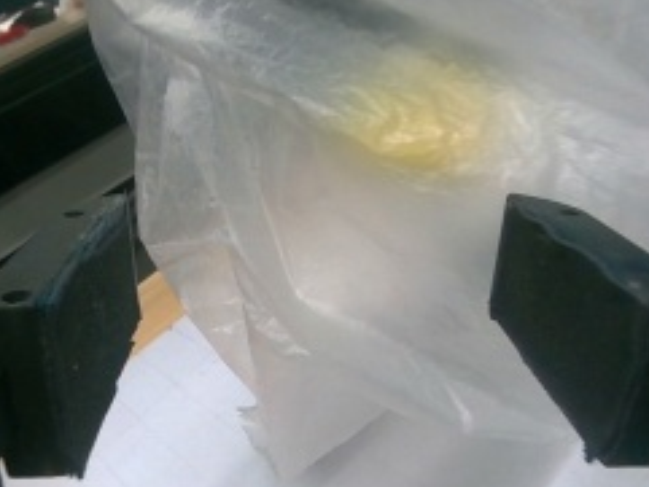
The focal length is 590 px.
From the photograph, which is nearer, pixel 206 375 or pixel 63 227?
pixel 63 227

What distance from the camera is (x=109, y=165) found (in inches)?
66.07

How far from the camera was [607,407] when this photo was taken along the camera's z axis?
8.2 cm

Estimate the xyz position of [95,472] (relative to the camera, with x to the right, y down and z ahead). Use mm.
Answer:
(-128, 128, 311)

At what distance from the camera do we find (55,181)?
157.5 cm

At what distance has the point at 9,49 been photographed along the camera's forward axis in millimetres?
1064

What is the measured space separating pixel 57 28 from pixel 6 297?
47.09 inches

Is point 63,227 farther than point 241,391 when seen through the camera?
No

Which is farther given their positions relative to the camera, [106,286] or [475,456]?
[475,456]

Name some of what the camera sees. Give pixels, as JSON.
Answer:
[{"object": "bag", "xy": [416, 154]}]

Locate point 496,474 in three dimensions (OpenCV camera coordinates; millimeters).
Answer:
(76, 102, 257)

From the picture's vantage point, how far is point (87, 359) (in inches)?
3.29

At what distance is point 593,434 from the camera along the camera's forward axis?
0.085m

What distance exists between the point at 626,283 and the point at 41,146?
5.511ft

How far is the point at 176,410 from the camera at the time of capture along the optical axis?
334mm

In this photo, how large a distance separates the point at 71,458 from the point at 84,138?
1694 mm

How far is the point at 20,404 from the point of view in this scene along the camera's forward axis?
0.240 ft

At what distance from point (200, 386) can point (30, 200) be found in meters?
1.407
